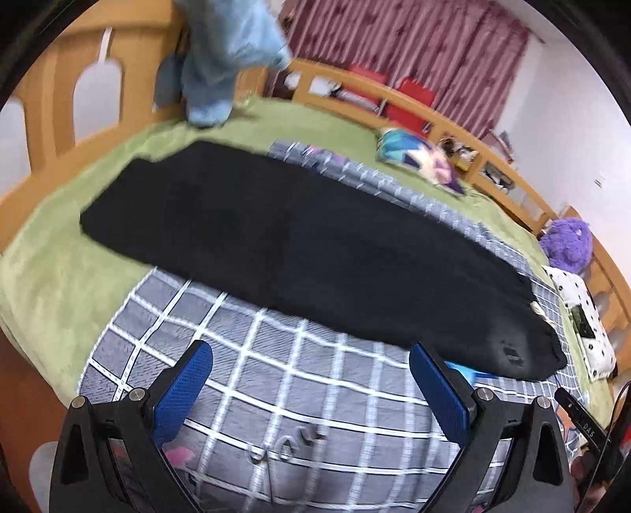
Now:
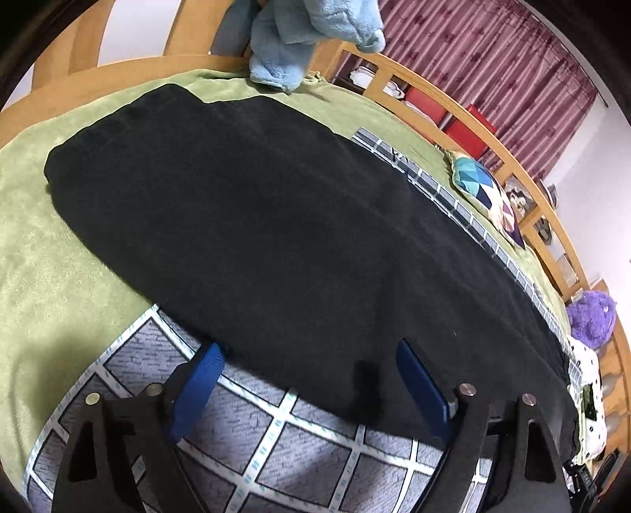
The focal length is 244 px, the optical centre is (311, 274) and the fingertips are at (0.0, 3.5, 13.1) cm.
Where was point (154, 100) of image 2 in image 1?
[128, 171]
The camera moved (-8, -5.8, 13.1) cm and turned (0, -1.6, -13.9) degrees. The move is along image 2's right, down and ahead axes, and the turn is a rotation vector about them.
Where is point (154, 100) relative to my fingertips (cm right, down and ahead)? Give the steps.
Same point in image 1: (128, 171)
Lens distortion: too large to triangulate
Depth ≈ 13.7 cm
Right of the camera ≈ -13.7 cm
Down from the camera ≈ -15.3 cm
Offset = (right, down, depth) − fingertips = (-13.7, -15.3, 13.7) − (0.0, 3.5, 13.1) = (-13.7, -18.8, 0.6) cm
If I closed now, would that point be between the fingertips? no
